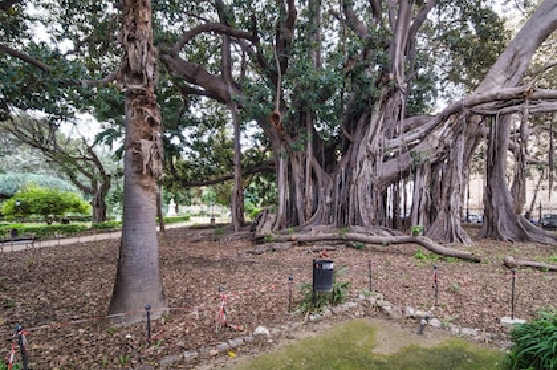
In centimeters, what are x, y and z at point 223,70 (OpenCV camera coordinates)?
(-159, -341, 968)

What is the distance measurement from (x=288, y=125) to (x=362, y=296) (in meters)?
5.94

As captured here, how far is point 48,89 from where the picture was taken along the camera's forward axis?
6.49 m

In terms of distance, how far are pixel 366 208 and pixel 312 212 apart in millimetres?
1627

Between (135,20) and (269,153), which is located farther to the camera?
(269,153)

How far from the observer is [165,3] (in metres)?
7.15

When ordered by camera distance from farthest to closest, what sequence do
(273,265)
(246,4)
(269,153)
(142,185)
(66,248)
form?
(269,153) → (66,248) → (246,4) → (273,265) → (142,185)

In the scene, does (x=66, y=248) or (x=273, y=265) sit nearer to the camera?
(x=273, y=265)

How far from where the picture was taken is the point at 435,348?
3212 mm

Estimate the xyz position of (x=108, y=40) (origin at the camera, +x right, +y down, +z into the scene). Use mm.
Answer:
(-3690, -3187, 7286)

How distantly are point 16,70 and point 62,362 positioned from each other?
17.4 feet

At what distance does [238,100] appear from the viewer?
29.4ft

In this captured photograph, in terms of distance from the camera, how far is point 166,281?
18.0 feet

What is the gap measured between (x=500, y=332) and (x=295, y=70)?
6.77 meters

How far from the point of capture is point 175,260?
23.9ft

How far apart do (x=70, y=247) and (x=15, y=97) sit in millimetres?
5319

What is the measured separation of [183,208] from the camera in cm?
3855

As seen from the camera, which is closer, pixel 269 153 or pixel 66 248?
pixel 66 248

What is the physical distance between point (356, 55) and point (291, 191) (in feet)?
13.9

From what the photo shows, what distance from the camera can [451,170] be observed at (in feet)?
26.3

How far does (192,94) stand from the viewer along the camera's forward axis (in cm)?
1100

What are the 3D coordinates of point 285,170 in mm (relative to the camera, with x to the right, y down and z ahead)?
(252, -466, 9711)

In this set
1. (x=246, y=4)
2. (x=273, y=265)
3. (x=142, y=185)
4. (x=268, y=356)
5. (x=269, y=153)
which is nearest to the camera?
(x=268, y=356)
